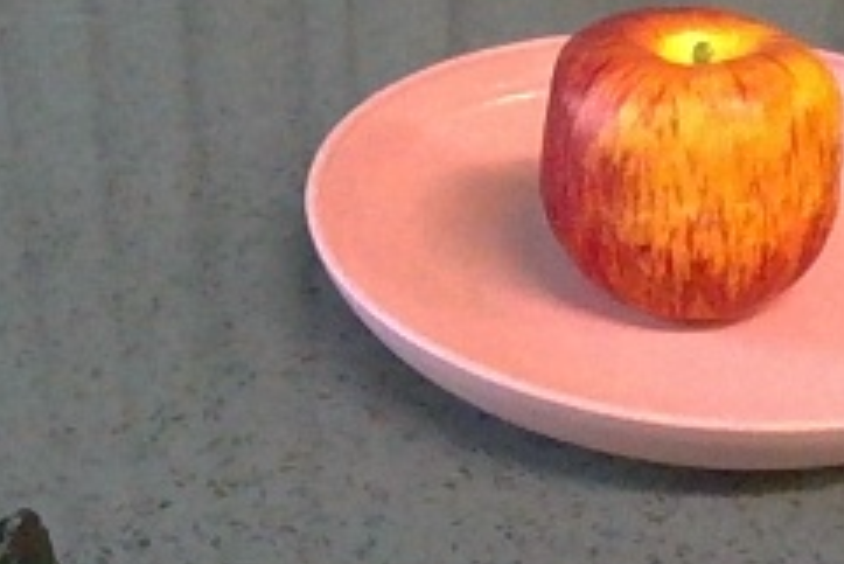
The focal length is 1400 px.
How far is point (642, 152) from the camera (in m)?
0.299
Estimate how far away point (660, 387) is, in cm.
31.4
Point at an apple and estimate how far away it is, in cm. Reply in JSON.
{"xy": [688, 173], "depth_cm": 29.8}
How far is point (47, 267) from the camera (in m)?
0.362
